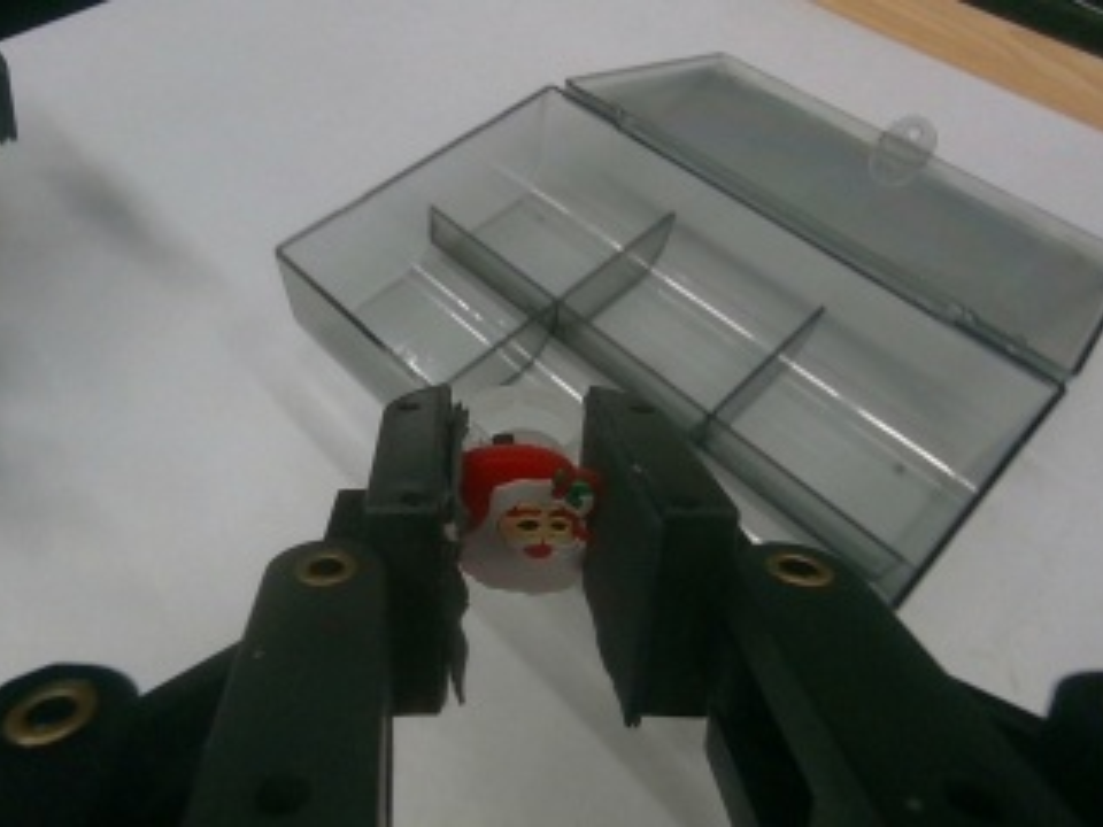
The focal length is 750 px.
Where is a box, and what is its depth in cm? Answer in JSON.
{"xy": [691, 246], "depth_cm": 26.1}
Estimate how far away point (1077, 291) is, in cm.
26.7
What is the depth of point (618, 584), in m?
0.082
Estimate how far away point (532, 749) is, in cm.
18.8
